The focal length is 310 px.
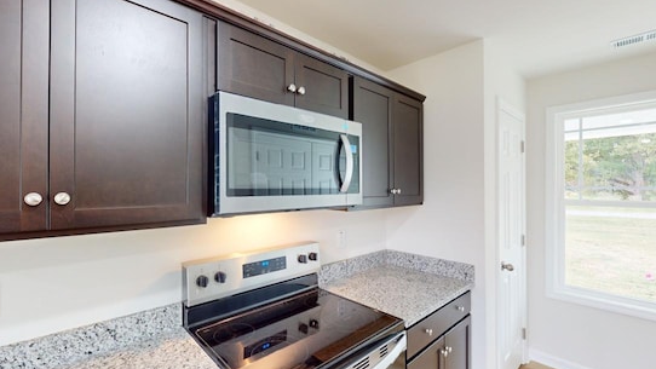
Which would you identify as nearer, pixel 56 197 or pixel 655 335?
pixel 56 197

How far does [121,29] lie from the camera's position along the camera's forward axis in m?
0.92

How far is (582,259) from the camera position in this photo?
2.67 m

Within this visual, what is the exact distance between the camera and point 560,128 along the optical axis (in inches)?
108

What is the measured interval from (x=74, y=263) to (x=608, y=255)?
348cm

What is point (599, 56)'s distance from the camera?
2.39 metres

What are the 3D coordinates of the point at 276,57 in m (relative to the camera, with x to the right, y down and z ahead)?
(-0.23, -0.55, 1.33)

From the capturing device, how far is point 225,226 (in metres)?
1.51

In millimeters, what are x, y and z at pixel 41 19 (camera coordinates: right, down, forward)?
(-762, -437, 773)

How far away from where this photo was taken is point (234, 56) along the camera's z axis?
46.7 inches

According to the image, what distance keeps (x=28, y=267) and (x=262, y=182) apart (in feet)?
2.76

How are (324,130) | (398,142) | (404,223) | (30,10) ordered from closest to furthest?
(30,10) → (324,130) → (398,142) → (404,223)

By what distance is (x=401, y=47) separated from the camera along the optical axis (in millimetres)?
2136

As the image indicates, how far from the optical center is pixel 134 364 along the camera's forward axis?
1030mm

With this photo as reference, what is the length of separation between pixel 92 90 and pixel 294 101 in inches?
30.0

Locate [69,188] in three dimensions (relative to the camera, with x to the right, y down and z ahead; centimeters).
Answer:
(-72, 1, 81)

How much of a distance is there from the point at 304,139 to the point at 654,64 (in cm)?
268

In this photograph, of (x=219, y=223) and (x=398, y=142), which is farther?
(x=398, y=142)

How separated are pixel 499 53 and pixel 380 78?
3.34 feet

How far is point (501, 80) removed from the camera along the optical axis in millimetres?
2320

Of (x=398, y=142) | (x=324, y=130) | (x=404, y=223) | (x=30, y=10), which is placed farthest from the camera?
(x=404, y=223)

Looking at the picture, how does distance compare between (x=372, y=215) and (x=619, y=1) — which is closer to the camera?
(x=619, y=1)

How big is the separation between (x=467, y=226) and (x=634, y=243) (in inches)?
57.8
